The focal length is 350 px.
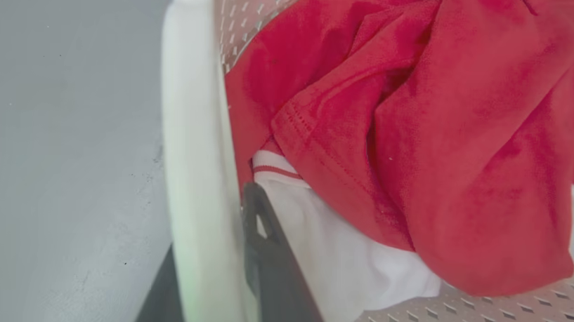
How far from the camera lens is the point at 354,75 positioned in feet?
0.678

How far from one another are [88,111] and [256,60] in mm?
251

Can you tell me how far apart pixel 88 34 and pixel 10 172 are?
0.183 meters

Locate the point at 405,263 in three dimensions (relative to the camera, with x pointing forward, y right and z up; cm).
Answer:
(20.8, 6.8, -6.0)

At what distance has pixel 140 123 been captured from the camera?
371mm

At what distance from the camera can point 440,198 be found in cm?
18.7

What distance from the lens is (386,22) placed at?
218 millimetres

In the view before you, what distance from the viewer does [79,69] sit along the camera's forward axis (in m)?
0.373

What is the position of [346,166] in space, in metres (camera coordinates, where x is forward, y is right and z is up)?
(0.202, 0.033, -0.003)

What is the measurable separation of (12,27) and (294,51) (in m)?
0.369

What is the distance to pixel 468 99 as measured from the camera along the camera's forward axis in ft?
0.633

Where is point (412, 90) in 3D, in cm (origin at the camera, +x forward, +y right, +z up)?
(19.6, 6.6, 3.8)

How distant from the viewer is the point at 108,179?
363 millimetres

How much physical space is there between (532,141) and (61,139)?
41.6cm

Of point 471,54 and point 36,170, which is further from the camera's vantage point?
point 36,170

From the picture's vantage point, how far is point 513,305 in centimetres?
21.7

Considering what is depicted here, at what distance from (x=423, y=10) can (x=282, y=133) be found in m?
0.110

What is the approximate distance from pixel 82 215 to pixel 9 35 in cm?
23.3

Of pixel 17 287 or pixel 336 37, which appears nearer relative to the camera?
pixel 336 37

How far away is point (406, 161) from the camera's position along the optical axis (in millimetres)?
190
